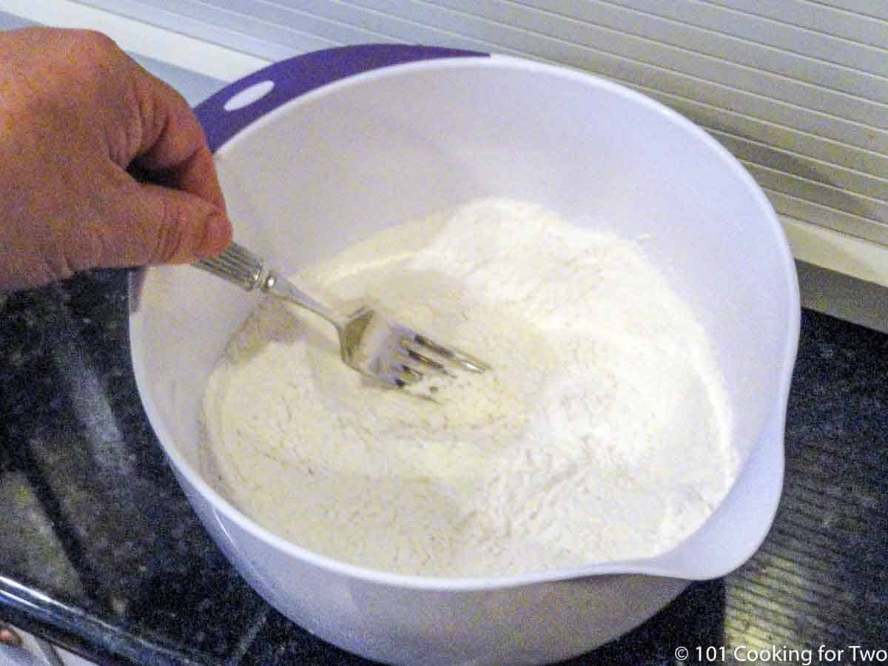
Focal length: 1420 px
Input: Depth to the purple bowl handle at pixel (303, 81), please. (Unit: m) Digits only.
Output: 0.519
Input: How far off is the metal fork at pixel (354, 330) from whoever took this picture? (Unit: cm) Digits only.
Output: 53.3
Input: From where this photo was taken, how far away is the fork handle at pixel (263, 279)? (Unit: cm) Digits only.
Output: 49.7
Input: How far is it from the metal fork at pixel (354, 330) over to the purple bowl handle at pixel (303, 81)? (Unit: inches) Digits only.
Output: 3.7
